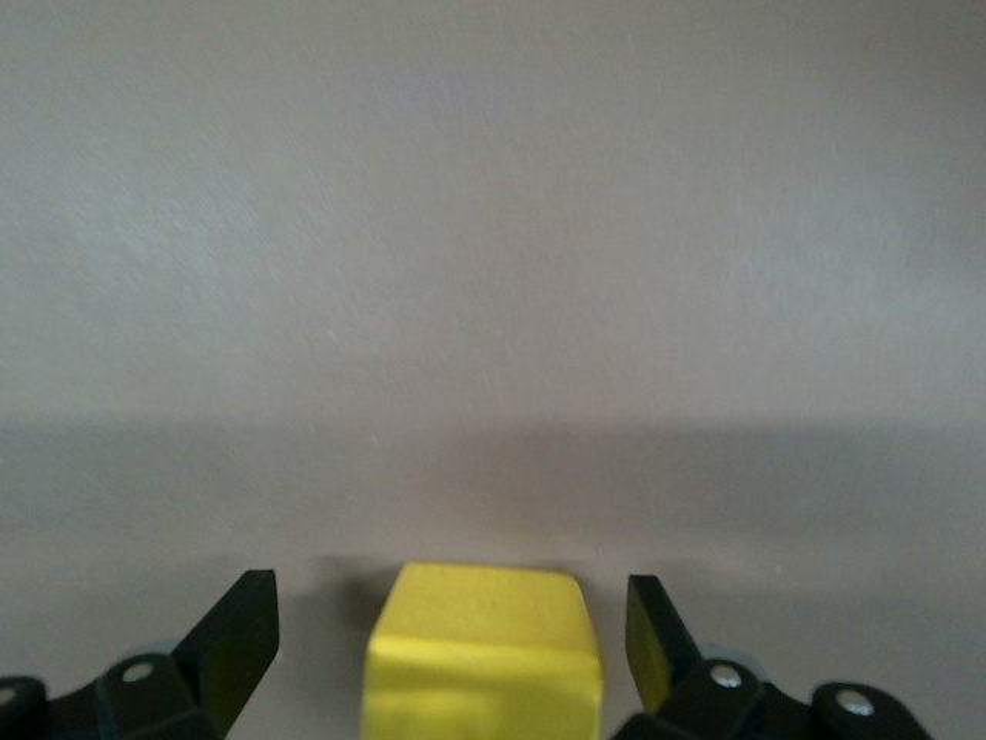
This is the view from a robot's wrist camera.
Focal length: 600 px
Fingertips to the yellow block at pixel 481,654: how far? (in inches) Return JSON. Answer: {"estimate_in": 1.6}
